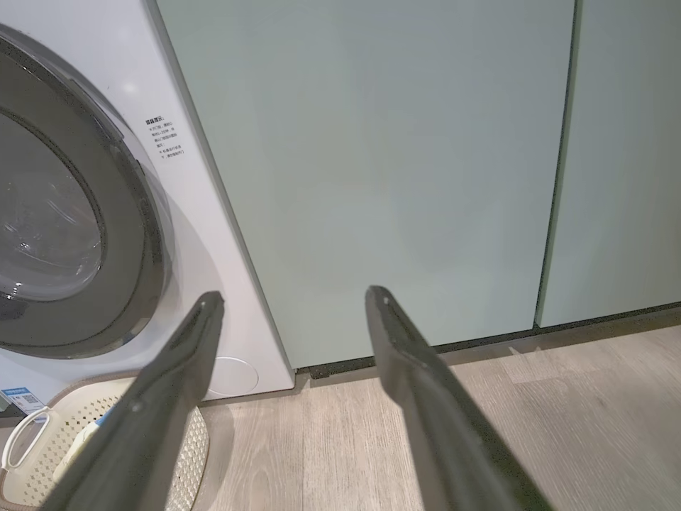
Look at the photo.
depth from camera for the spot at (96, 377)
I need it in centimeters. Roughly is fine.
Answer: 59 centimeters
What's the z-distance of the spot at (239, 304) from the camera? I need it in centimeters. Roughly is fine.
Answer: 53 centimeters
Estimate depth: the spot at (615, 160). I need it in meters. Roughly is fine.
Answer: 0.47 meters
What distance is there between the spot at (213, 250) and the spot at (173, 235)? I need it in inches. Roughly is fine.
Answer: 2 inches
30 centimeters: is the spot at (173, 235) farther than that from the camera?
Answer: Yes
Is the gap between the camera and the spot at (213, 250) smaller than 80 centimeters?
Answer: Yes
